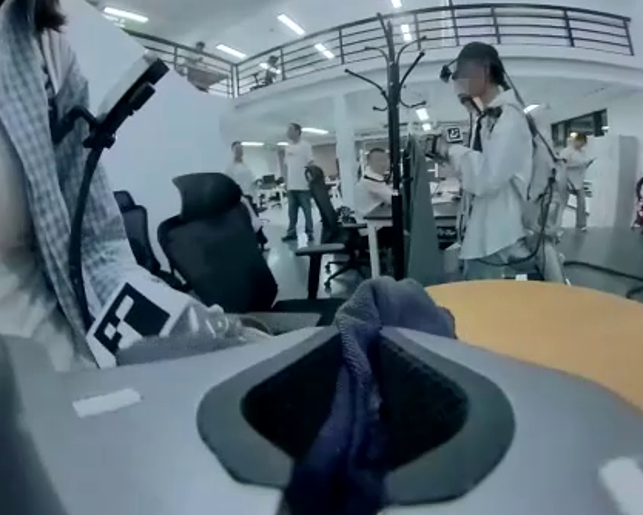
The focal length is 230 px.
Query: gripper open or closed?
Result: Looks closed, on the dark fabric
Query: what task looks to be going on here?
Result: Handling a piece of fabric
Query: camera to the point at (x=414, y=153) distance pls
Use inches.
Result: 29.3 in.
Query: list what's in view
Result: A dark blue cloth, a round wooden-looking table, black office chairs, a coat rack, black-and-white markers, a railing and several people.
